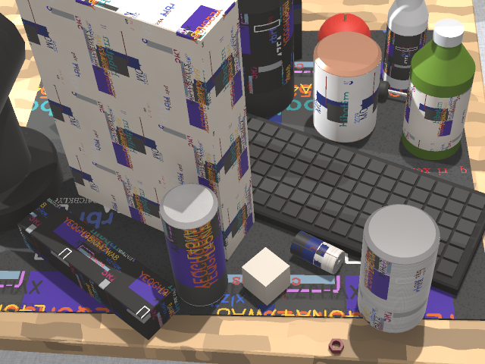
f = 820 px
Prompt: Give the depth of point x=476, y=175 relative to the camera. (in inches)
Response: 36.1

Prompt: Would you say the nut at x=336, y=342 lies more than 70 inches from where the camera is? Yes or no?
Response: no

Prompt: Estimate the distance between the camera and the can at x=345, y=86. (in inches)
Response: 34.9

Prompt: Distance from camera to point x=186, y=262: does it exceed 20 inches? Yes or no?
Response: yes

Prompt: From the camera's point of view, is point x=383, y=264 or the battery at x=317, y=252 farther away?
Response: battery at x=317, y=252

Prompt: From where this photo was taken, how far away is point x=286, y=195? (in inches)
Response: 35.0

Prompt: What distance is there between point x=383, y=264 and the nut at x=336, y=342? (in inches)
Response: 4.6

